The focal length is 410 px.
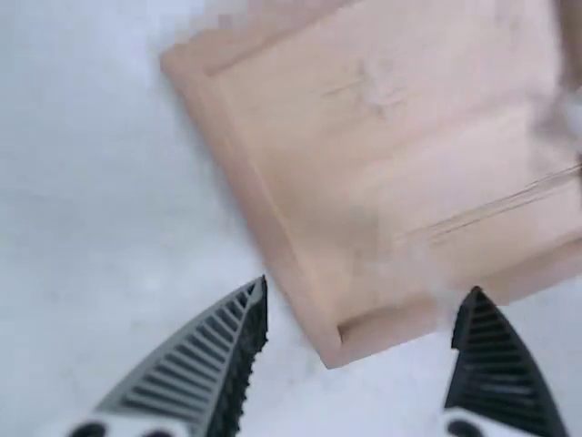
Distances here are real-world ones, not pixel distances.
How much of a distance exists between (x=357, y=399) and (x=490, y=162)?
0.343 ft

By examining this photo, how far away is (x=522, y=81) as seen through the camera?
0.12 metres

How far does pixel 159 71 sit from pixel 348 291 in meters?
0.10

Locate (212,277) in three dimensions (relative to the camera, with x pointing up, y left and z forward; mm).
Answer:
(-22, 24, 146)

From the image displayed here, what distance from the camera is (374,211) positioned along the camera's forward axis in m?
0.14

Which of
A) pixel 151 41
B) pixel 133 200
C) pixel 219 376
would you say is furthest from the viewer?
pixel 133 200

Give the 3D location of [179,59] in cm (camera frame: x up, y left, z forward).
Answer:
(4.2, 2.8, 11.4)

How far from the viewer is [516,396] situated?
0.08 m

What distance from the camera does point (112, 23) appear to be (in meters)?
0.11

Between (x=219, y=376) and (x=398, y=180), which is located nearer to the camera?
(x=219, y=376)

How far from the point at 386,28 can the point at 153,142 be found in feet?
0.24

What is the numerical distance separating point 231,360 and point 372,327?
73 millimetres

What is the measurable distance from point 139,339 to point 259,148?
0.09 m

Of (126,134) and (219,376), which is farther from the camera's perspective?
(126,134)

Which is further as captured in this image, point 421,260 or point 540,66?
point 421,260

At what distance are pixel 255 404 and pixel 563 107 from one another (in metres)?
0.15

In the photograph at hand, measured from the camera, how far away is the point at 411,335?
0.15m

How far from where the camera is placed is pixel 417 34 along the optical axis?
113 millimetres

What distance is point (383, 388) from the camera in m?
0.17

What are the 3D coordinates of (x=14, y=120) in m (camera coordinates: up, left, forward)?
(0.028, 0.080, 0.124)

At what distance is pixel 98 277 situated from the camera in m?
0.15

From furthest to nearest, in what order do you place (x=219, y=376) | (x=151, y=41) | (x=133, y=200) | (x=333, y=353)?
(x=333, y=353)
(x=133, y=200)
(x=151, y=41)
(x=219, y=376)

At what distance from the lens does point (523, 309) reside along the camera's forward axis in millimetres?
152
